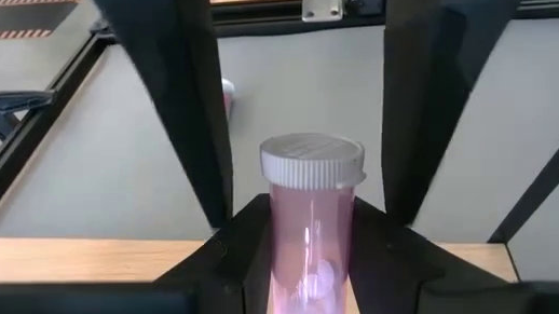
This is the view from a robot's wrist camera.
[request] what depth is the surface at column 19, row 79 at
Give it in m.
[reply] Approximately 1.852 m.
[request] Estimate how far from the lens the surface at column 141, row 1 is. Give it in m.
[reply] The depth is 0.065 m.
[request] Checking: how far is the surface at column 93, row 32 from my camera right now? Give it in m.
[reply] 0.485 m or so.
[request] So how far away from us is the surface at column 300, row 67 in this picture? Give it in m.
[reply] Maybe 0.404 m.
